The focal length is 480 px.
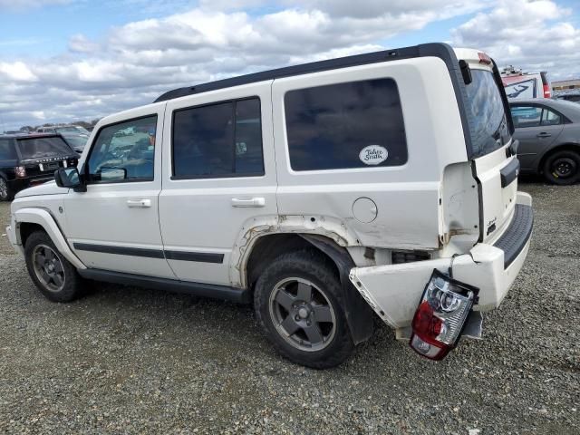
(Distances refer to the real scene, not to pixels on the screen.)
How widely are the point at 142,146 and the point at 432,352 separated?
8.71 ft

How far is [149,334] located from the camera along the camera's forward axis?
3.99 m

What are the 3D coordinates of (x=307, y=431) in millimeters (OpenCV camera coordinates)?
(97, 1181, 2650)

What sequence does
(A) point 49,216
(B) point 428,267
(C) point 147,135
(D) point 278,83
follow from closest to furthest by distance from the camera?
(B) point 428,267
(D) point 278,83
(C) point 147,135
(A) point 49,216

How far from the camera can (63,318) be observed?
14.8 feet

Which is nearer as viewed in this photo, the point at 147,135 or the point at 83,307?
the point at 147,135

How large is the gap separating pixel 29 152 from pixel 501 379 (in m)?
11.9

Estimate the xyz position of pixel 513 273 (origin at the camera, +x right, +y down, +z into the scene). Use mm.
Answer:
(1344, 335, 2893)

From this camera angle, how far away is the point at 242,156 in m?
3.26

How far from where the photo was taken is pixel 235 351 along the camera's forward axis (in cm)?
358

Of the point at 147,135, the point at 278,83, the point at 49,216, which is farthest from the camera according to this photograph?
the point at 49,216

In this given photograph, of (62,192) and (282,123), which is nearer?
(282,123)

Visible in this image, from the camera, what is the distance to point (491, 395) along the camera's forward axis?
281 cm

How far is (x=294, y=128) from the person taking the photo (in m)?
3.04

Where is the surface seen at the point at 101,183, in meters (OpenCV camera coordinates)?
(-1.61, -0.29, 4.10)

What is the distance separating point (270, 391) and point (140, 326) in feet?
5.39

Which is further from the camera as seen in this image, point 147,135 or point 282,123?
point 147,135

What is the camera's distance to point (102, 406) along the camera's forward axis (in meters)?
3.02

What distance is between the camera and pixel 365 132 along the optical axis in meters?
2.78

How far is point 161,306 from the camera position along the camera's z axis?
4566 mm

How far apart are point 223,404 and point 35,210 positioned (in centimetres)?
290

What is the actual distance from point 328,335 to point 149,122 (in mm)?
2122

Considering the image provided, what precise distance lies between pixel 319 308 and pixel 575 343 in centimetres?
178
